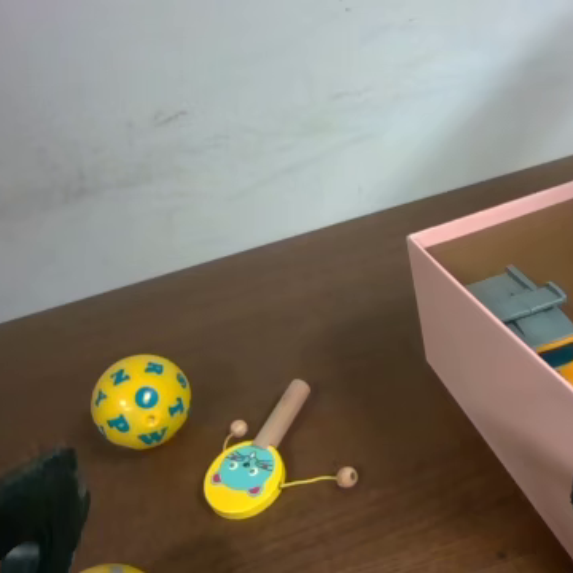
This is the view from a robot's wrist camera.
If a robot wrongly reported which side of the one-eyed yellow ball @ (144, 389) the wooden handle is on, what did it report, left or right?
Left

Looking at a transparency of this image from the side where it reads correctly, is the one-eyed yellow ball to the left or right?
Left

